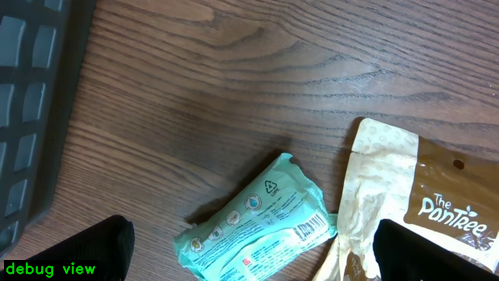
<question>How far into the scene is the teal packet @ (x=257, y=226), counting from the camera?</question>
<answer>19.6 cm</answer>
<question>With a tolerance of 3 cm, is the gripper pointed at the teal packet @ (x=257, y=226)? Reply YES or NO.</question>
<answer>NO</answer>
